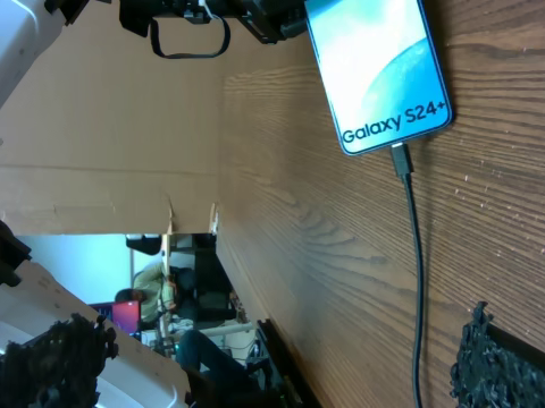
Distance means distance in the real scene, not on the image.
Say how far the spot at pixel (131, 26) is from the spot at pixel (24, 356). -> about 0.321 meters
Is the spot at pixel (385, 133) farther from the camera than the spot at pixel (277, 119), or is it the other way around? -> the spot at pixel (277, 119)
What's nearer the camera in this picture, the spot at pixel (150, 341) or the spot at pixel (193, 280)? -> the spot at pixel (150, 341)
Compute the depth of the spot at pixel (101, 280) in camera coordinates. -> about 3.308 meters
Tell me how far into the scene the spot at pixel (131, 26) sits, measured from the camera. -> about 0.322 meters
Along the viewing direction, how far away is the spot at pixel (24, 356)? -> about 0.069 meters
